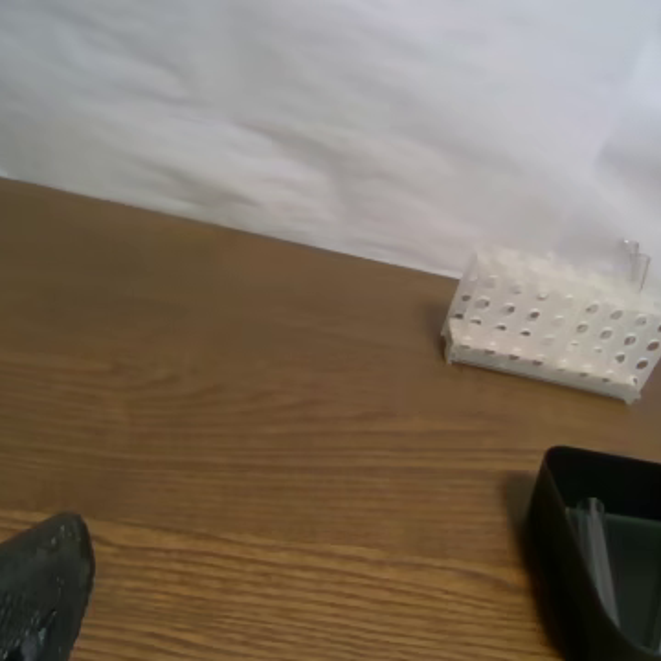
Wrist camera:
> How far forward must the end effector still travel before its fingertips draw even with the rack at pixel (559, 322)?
Roughly 39.1 centimeters.
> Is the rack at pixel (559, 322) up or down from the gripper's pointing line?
It's down in the gripper's frame.
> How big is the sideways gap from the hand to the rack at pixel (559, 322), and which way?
Probably 12.9 centimeters to the right.
